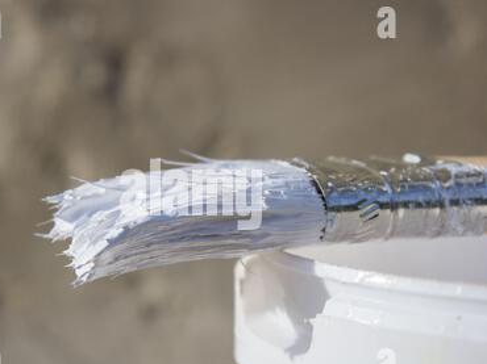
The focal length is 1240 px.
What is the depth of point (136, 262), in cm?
29.1
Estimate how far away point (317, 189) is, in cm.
30.2
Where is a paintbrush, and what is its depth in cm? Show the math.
Location: (265, 209)
Opposite edges: (51, 229), (486, 189)
Span in pixels = sqrt((486 - 51)**2 + (229 - 189)**2) = 437 px
Actual span ~ 10.5 cm
Distance from the camera = focal length * actual span / span in pixels = 1240 * 10.5 / 437 = 29.8 cm
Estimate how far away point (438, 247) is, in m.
0.359
